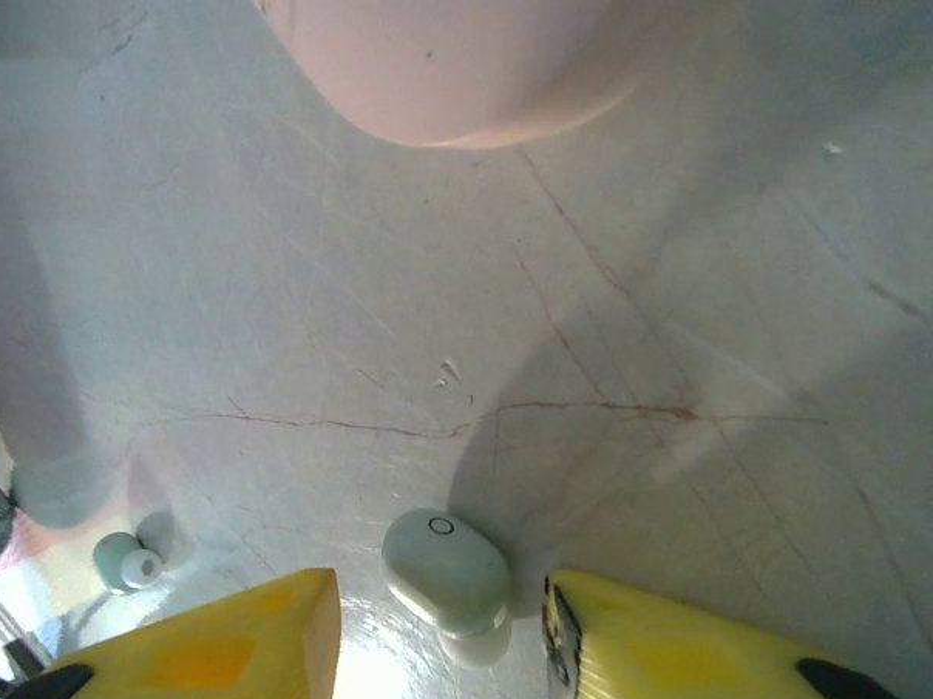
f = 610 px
Q1. How much should the hand move in the plane perpendicular to the gripper's axis to point right at the pink case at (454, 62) in cm? Tell me briefly.
A1. You'd go 0.0 centimetres to the right and 7.3 centimetres up.

Q2. how far the pale green earbud from gripper fingers
[cm] Tell me briefly.
A2. Around 0.6 centimetres, I'd say.

